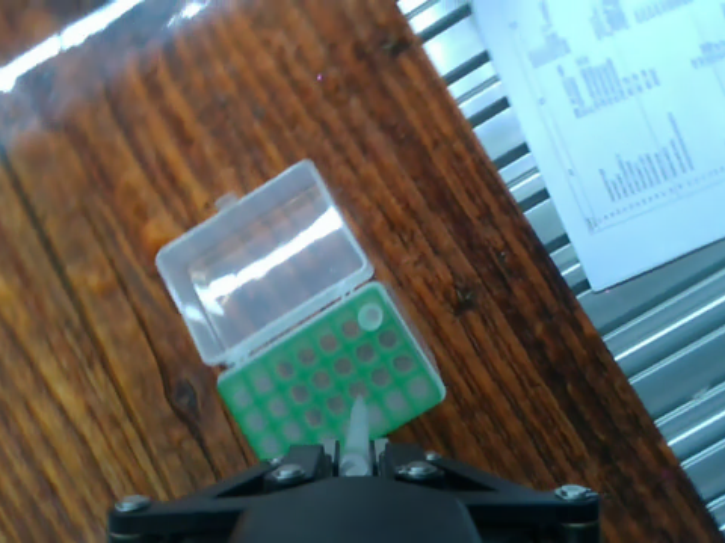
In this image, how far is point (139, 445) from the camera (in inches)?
23.07

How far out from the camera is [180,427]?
1.911ft

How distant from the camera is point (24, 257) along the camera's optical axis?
1.934ft

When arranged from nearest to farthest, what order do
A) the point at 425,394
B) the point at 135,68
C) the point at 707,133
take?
the point at 425,394
the point at 707,133
the point at 135,68

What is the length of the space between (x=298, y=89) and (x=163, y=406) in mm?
290

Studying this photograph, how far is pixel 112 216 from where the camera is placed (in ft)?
1.907

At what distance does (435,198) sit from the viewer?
555 millimetres

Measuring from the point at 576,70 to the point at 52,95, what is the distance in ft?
1.425

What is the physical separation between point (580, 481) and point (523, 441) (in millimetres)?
56

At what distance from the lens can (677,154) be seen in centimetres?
53.5

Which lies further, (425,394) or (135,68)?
(135,68)

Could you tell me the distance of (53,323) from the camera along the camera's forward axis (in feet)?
1.934

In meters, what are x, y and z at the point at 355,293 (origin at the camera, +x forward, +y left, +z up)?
(0.428, 0.004, -0.014)

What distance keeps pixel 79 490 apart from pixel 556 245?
0.453 meters

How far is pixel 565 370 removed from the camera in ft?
1.810

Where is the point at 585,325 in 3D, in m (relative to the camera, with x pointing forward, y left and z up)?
(0.549, -0.179, -0.043)

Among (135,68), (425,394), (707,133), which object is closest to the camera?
(425,394)

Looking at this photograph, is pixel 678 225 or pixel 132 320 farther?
pixel 132 320

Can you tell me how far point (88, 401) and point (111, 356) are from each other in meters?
0.044

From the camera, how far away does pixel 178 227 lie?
1.890 ft

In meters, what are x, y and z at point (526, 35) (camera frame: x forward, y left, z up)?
(0.542, -0.130, 0.188)

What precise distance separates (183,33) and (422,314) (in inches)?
12.04

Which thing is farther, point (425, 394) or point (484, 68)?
point (484, 68)
